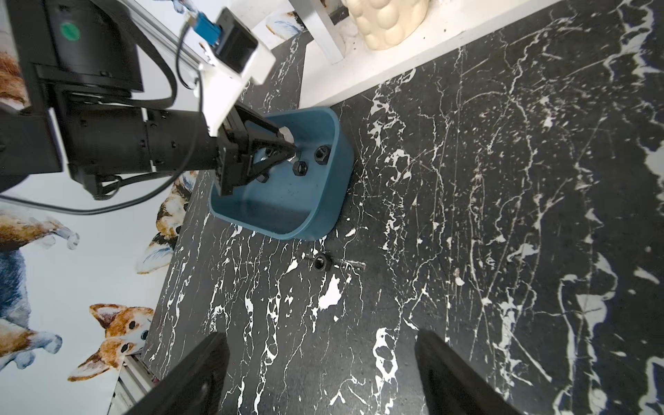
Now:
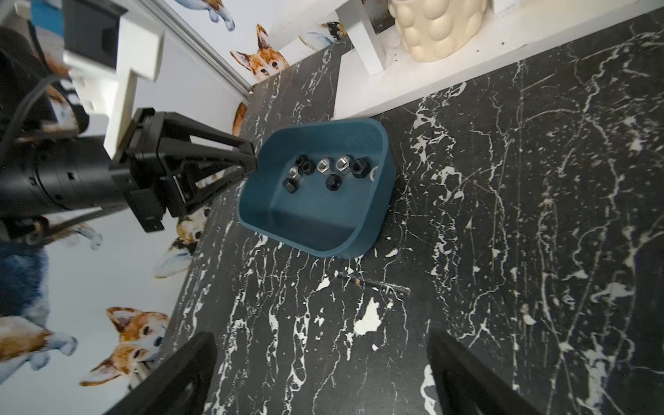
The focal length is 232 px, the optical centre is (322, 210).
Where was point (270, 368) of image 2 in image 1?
[247, 347]
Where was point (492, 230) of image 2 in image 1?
[433, 205]
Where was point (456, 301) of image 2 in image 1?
[402, 271]
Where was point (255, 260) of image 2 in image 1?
[231, 249]
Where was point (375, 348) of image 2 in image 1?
[336, 319]
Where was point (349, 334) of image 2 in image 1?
[314, 309]
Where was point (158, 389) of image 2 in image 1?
on the gripper
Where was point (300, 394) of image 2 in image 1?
[272, 367]
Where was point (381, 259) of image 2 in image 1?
[342, 238]
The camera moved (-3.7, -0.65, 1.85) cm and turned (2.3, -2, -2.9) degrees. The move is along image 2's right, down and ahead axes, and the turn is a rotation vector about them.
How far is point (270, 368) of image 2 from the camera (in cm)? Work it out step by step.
In image 1: (247, 347)
Lens distortion: small, but non-square pixels can throw off triangulation
Estimated depth ≈ 31.6 cm
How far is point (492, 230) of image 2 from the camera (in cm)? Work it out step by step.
In image 1: (433, 205)
Lens distortion: small
Without the rotation = (433, 205) rotated by (-2.3, 2, 2.9) degrees = (443, 220)
Disparity in x = 443 − 492 = -49 px
Pixels from centre = 443 − 322 = 121 px
Depth = (focal length × move right − pixels from centre × move ahead) ÷ disparity = (232 × (-3.7) − 121 × 1.85) ÷ (-49) = (-858.4 − 223.85) ÷ (-49) = -1082.25 ÷ (-49) = 22.1 cm
